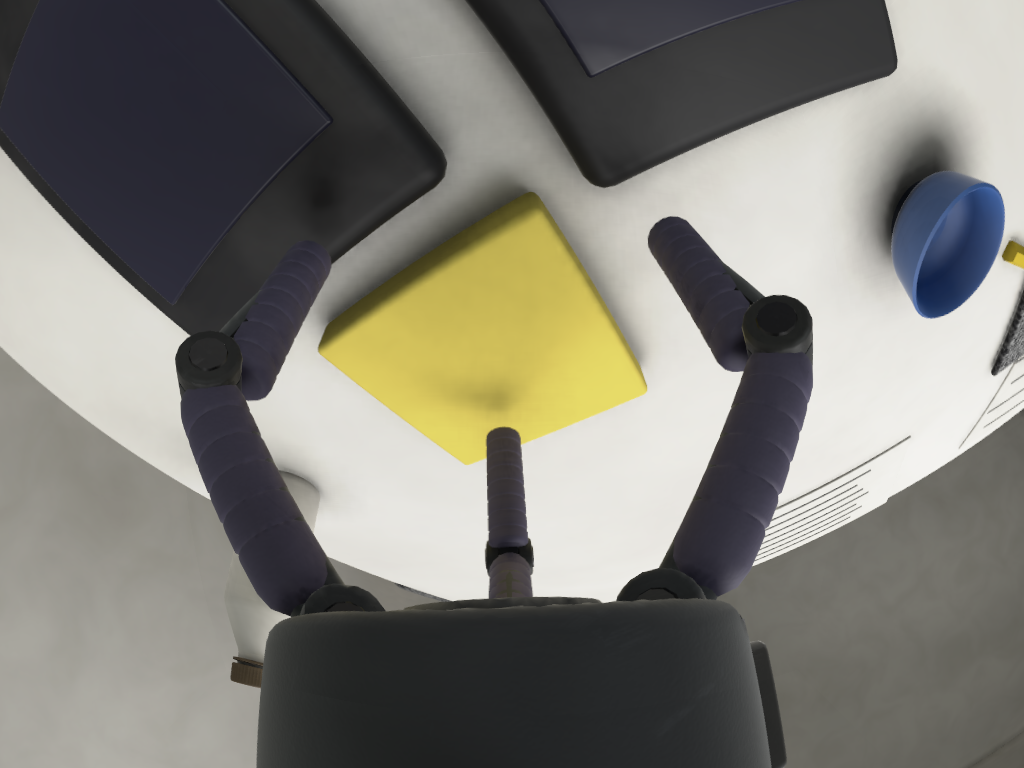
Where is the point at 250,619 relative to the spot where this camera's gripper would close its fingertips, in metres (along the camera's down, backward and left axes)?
(0.151, -0.051, 0.141)

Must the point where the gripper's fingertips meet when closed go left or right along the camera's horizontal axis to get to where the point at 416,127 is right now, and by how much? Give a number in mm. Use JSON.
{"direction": "left", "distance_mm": 21}

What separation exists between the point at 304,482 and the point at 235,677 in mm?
135

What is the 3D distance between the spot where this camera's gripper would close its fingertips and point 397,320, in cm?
3.7

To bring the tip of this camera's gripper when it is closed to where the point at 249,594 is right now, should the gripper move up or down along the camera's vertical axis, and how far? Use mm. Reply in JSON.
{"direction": "down", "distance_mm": 137}

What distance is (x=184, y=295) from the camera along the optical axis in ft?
0.408

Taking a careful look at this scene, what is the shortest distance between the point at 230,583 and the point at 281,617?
0.121 ft

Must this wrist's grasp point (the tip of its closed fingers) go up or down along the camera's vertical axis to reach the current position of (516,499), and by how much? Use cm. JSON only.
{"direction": "down", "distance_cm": 6.0}

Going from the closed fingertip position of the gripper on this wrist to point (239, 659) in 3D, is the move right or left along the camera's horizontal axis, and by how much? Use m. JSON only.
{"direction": "left", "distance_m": 0.147}

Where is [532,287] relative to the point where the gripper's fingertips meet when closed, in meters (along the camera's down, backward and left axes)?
(-0.012, -0.007, -0.012)

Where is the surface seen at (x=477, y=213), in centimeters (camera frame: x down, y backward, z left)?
(-5.7, -13.2, 1.1)

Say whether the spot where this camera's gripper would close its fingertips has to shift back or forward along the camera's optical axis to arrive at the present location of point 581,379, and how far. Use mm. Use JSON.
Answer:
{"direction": "forward", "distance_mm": 41}

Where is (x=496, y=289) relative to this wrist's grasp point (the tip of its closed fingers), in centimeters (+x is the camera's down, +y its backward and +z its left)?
(-1.2, -0.7, -0.1)

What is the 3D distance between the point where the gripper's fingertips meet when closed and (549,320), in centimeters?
2.6

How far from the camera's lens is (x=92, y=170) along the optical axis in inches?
3.08

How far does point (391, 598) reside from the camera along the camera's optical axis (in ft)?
6.469

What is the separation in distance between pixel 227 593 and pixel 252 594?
0.067ft

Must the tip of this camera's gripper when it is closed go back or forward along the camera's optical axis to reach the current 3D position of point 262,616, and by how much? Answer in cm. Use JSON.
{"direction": "forward", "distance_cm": 5.5}

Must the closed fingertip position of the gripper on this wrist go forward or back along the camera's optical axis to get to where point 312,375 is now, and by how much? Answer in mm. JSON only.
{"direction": "forward", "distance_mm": 55}

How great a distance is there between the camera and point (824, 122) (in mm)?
101
